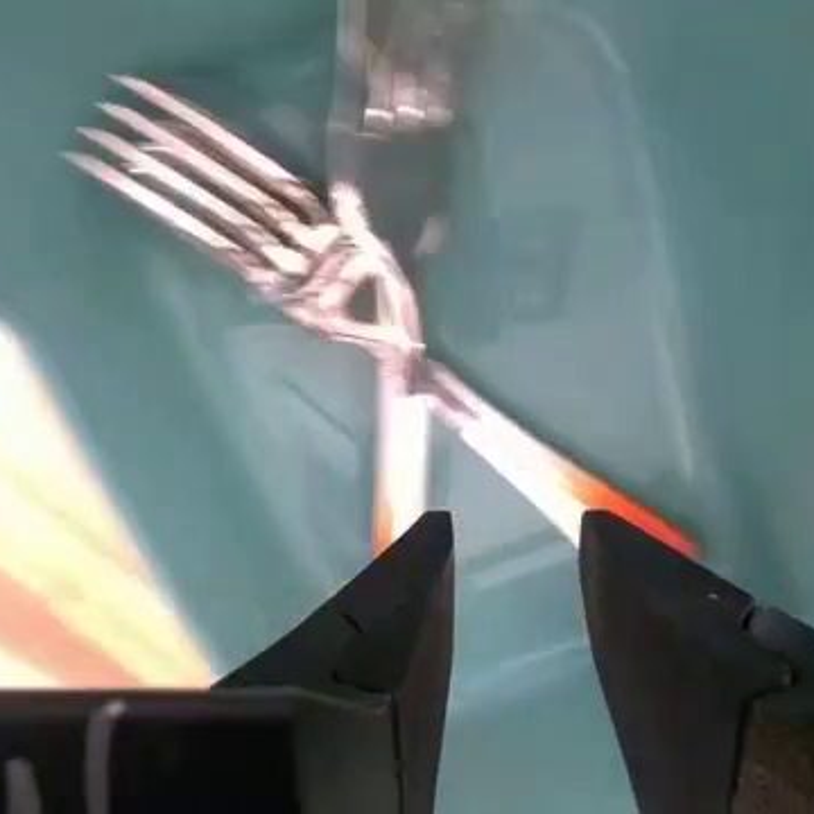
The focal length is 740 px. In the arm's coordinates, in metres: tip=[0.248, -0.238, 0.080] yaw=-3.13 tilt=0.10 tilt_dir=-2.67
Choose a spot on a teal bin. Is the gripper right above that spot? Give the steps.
Teal bin: pixel (693, 286)
Going straight down, the gripper lands at: (473, 385)
Gap right in the picture ~ 0.053 m
Gap up in the picture ~ 0.024 m
Picture right, in the arm's axes = (cos(yaw), sin(yaw)) = (cos(-3.13), sin(-3.13)) = (-1.000, -0.012)
Picture up, in the arm's axes = (-sin(yaw), cos(yaw)) = (0.012, -1.000)
Move = gap right * picture right + gap up * picture up = 0.053 * (-1.000, -0.012) + 0.024 * (0.012, -1.000) = (-0.053, -0.025) m
Goal = tip + move = (0.248, -0.238) + (-0.053, -0.025) = (0.195, -0.263) m
Distance to move = sqrt((-0.053)**2 + (-0.025)**2) = 0.059 m
Lined up (within 0.02 m)? 0.059 >= 0.02, so no
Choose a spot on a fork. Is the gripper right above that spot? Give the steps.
Fork: pixel (175, 161)
Going straight down, the gripper lands at: (473, 385)
Gap right in the picture ~ -0.066 m
Gap up in the picture ~ 0.054 m
Picture right, in the arm's axes = (cos(yaw), sin(yaw)) = (cos(-3.13), sin(-3.13)) = (-1.000, -0.012)
Picture up, in the arm's axes = (-sin(yaw), cos(yaw)) = (0.012, -1.000)
Move = gap right * picture right + gap up * picture up = -0.066 * (-1.000, -0.012) + 0.054 * (0.012, -1.000) = (0.067, -0.053) m
Goal = tip + move = (0.248, -0.238) + (0.067, -0.053) = (0.315, -0.291) m
Distance to move = sqrt(0.067**2 + (-0.053)**2) = 0.085 m
Lined up (within 0.02 m)? 0.085 >= 0.02, so no
